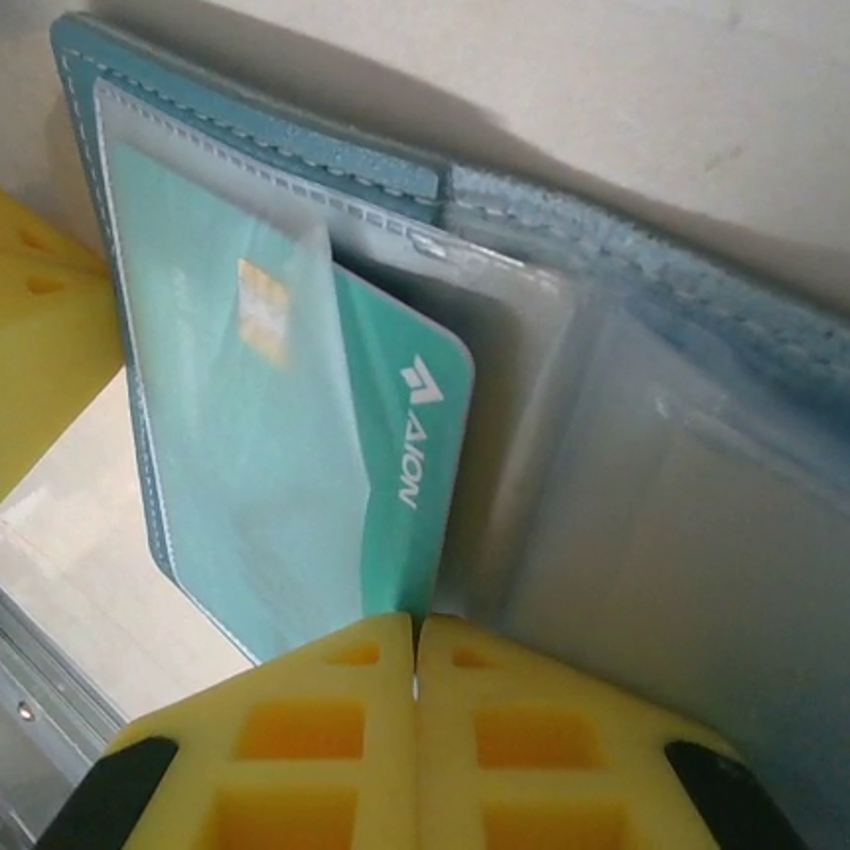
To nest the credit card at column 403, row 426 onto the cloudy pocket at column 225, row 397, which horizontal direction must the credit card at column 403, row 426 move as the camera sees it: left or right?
left
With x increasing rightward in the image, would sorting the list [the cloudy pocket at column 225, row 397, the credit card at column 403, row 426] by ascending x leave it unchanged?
yes
